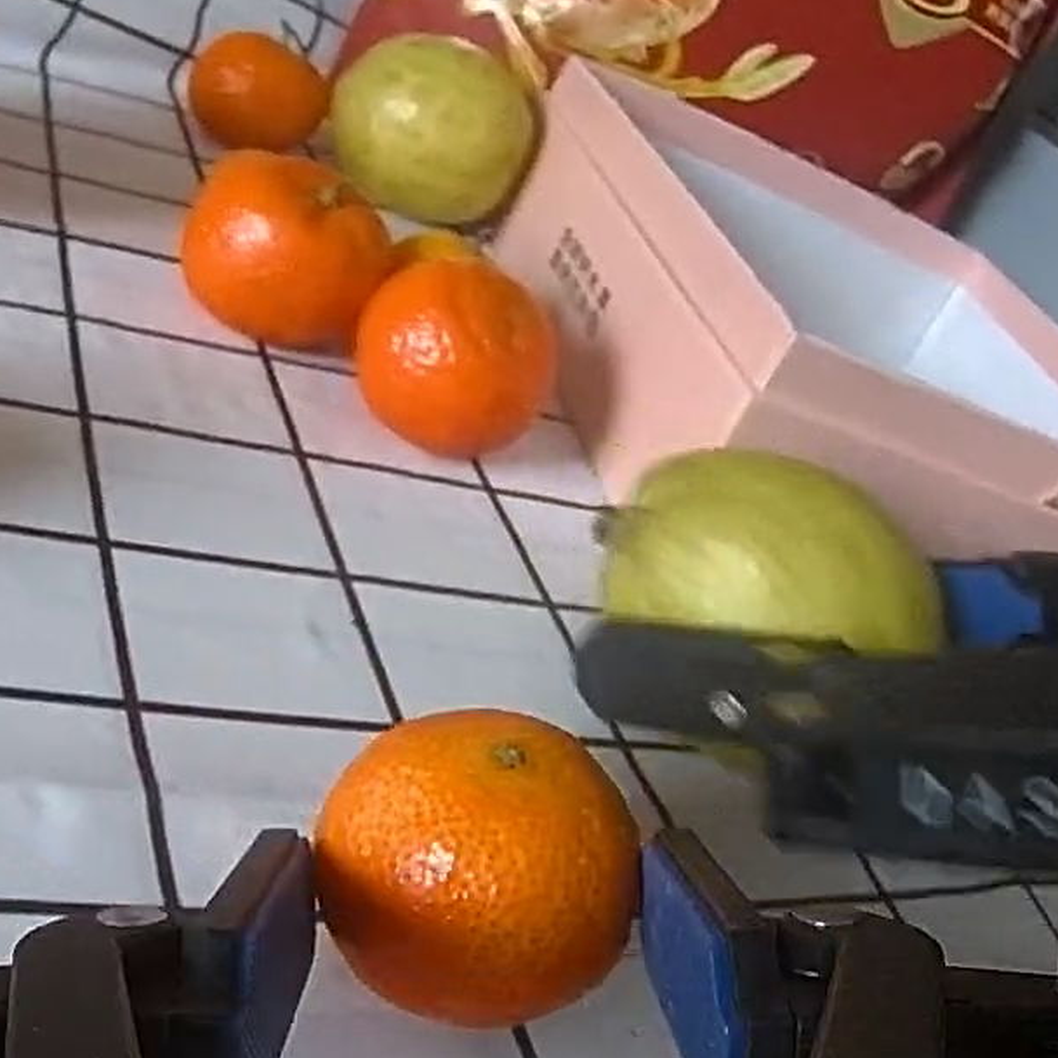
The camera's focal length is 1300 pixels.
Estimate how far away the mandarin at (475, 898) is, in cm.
14.8
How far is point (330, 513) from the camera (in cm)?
26.6
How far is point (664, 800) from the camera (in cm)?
23.8
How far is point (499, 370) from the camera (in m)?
0.285
